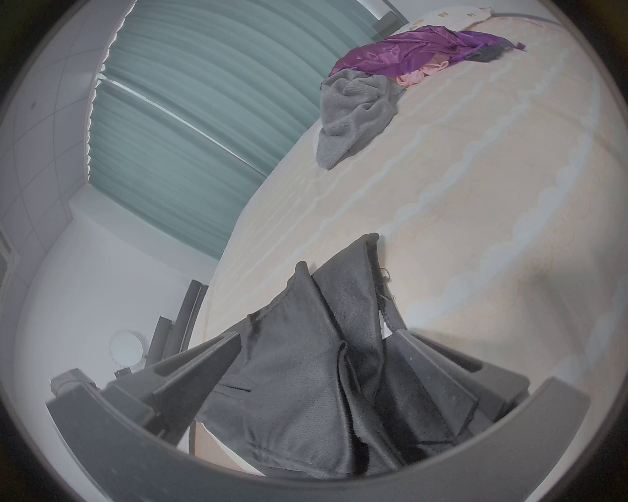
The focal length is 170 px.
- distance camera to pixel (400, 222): 0.136 m
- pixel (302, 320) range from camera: 0.153 m
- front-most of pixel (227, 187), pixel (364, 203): pixel (364, 203)
